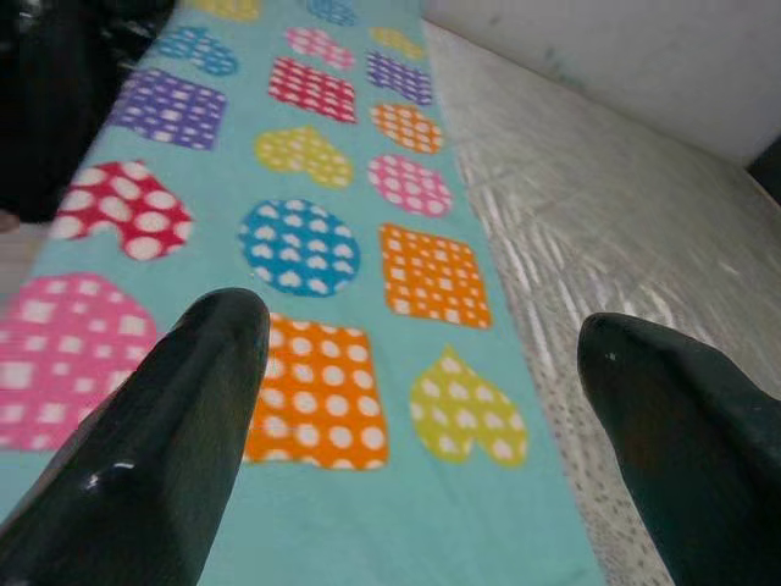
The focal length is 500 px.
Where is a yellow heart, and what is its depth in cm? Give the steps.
Pixel: (459, 409)
Opposite edges: (417, 379), (516, 465)
Apparent size = √((516 - 417)² + (465 - 379)²) = 131 px
True size ≈ 11.9 cm
Depth = focal length · true size / apparent size = 500 · 11.9 / 131 = 45.4 cm
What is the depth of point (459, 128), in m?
0.896
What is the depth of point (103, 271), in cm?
40.2
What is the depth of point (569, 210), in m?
0.873
